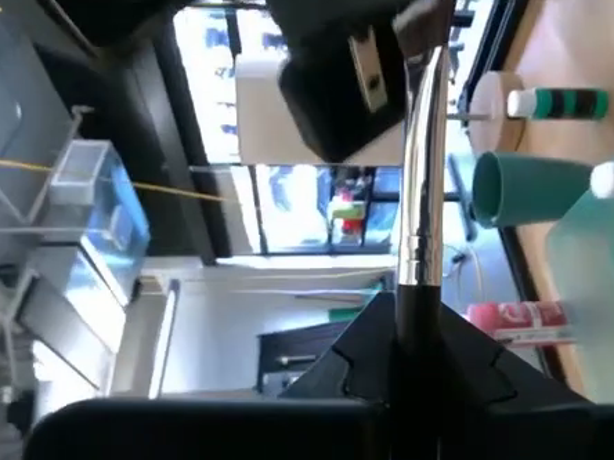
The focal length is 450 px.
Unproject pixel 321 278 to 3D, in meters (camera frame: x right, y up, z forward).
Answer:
(0.172, -0.530, 4.916)

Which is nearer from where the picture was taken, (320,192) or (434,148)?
(434,148)

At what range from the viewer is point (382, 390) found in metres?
0.061

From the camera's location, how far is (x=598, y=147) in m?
0.454

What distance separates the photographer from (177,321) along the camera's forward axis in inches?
177.57

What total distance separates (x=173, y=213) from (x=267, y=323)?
1427 mm

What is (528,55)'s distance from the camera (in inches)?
23.92

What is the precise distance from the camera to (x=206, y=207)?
446.1cm

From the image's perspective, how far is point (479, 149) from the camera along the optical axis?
2.324ft

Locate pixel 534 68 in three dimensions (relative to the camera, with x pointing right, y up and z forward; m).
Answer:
(0.316, 0.226, 0.590)

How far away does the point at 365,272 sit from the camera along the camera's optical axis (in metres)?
4.999

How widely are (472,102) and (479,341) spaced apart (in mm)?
744

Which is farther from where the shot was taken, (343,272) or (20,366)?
(343,272)

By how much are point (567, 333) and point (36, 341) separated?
3.220 m

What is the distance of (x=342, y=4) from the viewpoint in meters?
0.115

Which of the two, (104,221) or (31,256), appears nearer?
(31,256)

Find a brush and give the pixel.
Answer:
[419, 188]

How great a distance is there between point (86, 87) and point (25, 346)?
1914mm
